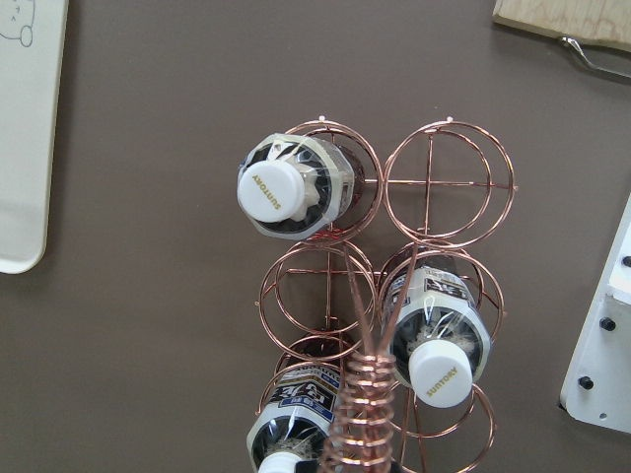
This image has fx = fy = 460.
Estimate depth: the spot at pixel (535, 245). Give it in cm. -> 42.6 cm
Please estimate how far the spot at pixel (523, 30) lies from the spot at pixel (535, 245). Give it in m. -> 0.192 m
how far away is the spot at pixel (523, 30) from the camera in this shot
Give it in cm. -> 40.0 cm
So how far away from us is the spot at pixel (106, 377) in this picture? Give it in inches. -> 18.5 in
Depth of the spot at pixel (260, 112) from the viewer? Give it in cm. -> 42.3 cm
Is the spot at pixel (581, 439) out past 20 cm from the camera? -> Yes
